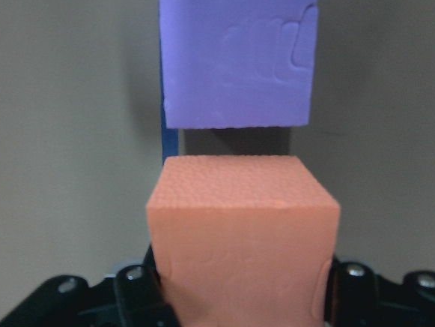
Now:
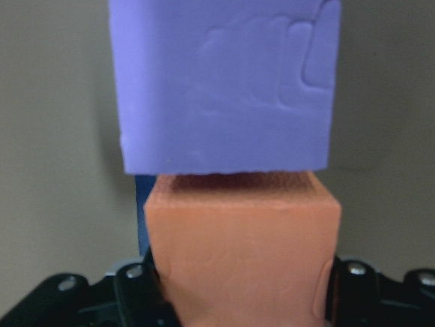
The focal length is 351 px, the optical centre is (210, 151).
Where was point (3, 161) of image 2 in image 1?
[55, 126]
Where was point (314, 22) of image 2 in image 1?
[299, 22]
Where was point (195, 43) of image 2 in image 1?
[218, 36]
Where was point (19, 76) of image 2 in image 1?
[69, 57]
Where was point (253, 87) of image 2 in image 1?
[257, 67]
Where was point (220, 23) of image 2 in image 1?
[236, 23]
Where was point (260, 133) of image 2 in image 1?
[262, 99]
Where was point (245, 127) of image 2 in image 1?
[252, 94]
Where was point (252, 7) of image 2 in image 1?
[258, 11]
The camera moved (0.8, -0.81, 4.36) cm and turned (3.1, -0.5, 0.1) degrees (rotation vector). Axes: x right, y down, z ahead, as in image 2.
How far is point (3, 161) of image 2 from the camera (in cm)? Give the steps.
In image 1: (55, 126)
Lens distortion: small
Without the rotation = (55, 126) rotated by (-3.1, 0.5, -0.1) degrees = (59, 145)
Disparity in x = 59 - 3 = 56 px
Pixels from centre = 59 - 210 = -151 px
Depth = (focal length × move right - pixels from centre × move ahead) / disparity = (351 × 0.8 - (-151) × 4.36) / 56 = (280.8 - (-658.36)) / 56 = 939.16 / 56 = 16.8 cm
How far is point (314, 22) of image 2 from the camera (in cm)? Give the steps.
In image 1: (299, 22)
Lens distortion: small
Without the rotation = (299, 22) rotated by (-3.1, 0.5, -0.1) degrees = (300, 43)
Disparity in y = 43 - 22 = 21 px
Pixels from centre = 43 - 151 = -108 px
Depth = (focal length × move down - pixels from centre × move ahead) / disparity = (351 × (-0.81) - (-108) × 4.36) / 21 = (-284.31 - (-470.88)) / 21 = 186.57 / 21 = 8.9 cm
